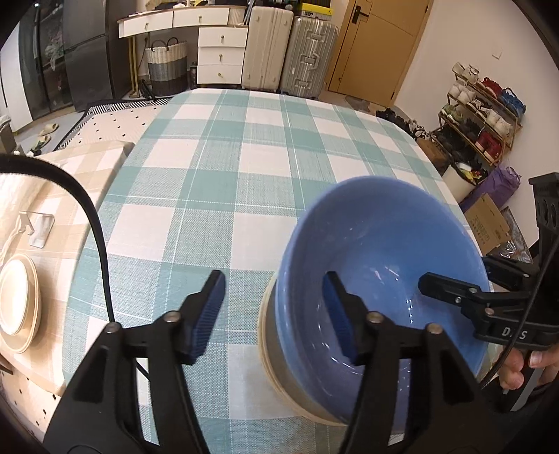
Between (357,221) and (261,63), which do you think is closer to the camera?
(357,221)

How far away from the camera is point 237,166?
1.170 feet

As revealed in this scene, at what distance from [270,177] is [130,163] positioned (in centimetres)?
26.5

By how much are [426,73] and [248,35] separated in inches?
92.59

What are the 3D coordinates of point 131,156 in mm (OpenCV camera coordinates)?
(-274, -120, 334)

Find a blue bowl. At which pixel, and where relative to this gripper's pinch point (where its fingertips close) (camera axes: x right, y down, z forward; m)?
(384, 251), offset (0.110, -0.002, 0.057)

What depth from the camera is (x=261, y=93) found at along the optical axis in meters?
0.59

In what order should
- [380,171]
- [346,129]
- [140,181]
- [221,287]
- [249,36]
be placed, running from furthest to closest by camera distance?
[249,36], [346,129], [380,171], [140,181], [221,287]

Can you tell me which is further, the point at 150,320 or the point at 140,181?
the point at 140,181

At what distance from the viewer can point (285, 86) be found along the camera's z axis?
5.758 ft

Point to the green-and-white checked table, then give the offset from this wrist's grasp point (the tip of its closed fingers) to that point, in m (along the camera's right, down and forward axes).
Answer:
(217, 182), offset (-0.089, -0.092, 0.197)

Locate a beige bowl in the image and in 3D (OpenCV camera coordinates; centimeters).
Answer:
(276,353), at (0.3, 12.6, 17.0)

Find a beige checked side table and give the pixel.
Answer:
[70,168]

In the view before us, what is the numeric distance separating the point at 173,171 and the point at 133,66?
7.764 feet

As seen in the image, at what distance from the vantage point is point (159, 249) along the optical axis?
9.45 inches

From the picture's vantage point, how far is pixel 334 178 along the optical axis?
379mm

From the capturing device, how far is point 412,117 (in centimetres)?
223.6

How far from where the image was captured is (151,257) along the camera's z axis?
0.760ft

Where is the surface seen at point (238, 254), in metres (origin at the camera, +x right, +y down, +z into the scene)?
(-0.043, 0.044, 0.260)

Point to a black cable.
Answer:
(98,238)

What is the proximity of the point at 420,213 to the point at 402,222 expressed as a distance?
2.1cm

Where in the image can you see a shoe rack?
(486,105)

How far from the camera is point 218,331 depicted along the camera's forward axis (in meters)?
0.20
